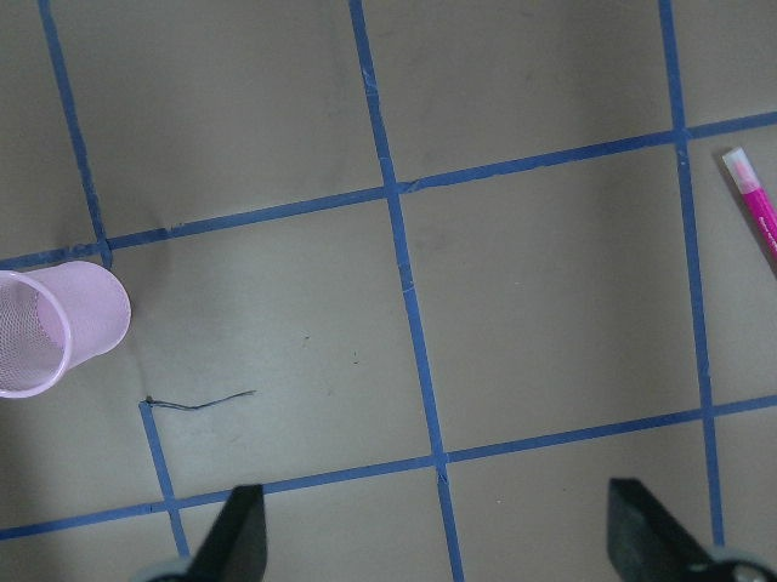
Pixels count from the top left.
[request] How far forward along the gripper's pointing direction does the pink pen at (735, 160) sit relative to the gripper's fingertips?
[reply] 30.8 cm along the approach axis.
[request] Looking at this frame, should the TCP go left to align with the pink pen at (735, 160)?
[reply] no
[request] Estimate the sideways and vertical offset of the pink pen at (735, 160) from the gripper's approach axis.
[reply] The gripper should go 26.3 cm right and 12.9 cm up.
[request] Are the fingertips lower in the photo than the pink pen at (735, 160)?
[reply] Yes.
